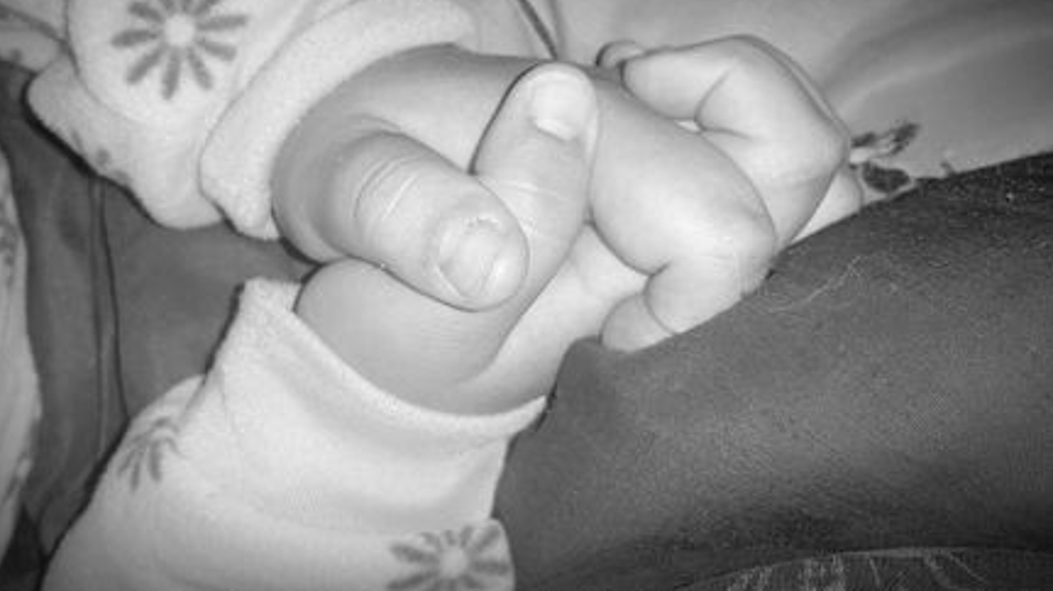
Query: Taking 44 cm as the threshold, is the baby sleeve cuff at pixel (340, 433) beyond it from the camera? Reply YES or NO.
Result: NO
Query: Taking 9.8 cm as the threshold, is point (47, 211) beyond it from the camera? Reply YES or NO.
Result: YES
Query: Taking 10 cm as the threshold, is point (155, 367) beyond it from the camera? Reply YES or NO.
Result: YES
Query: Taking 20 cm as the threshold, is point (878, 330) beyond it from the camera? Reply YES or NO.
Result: NO
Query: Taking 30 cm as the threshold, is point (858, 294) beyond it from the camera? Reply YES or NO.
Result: NO
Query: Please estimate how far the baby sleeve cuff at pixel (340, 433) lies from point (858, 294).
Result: about 9.4 cm
